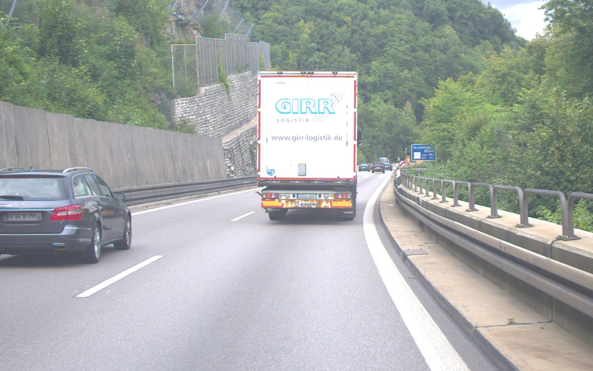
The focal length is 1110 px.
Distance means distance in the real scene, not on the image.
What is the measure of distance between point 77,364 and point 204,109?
57228 mm

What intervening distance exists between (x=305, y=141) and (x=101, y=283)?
1348 centimetres

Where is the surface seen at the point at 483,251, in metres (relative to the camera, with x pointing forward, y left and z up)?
(13.26, -2.24, -0.79)

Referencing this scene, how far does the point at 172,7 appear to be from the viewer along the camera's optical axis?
71775 mm

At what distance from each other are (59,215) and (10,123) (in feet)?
41.1

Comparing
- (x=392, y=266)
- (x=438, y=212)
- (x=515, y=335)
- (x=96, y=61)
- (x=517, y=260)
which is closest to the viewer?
(x=515, y=335)

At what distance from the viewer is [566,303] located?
28.3 ft

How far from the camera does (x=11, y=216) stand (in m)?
15.1

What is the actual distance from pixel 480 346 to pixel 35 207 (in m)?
7.81

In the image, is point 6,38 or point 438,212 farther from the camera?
point 6,38

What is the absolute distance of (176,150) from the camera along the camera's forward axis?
4848 centimetres

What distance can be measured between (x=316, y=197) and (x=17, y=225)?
13.2 m

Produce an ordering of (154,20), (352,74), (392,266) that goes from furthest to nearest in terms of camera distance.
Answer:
1. (154,20)
2. (352,74)
3. (392,266)

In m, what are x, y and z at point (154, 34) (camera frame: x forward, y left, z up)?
(66.76, 8.54, 9.02)

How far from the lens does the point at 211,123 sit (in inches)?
2596

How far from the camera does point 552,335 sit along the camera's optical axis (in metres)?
9.15

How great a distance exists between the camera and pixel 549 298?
998cm

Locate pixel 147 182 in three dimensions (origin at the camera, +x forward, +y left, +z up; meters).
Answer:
(42.26, 5.68, 0.13)

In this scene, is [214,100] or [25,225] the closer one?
[25,225]

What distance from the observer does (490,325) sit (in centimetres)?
990

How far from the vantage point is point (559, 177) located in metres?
36.4

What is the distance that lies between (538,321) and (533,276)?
0.43 metres
